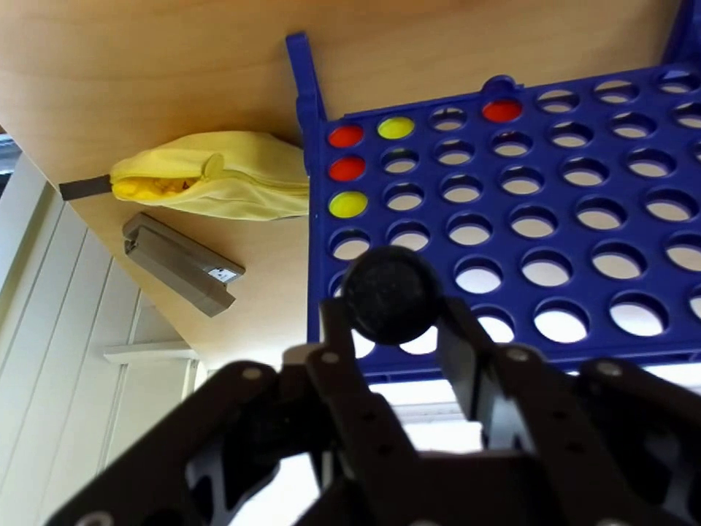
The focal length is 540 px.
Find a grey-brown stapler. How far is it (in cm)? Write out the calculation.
Pixel: (187, 263)
Opposite edges: (123, 235), (233, 295)
Size in pixels = √((233 − 123)² + (295 − 235)²) = 125 px
Real size ≈ 13.4 cm
Distance = focal length × real size / size in pixels = 540 × 13.4 / 125 = 57.9 cm
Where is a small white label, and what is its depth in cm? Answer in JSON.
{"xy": [223, 275], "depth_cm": 61.1}
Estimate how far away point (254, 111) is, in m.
0.438
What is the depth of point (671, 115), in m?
0.314
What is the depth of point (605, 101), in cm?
33.0
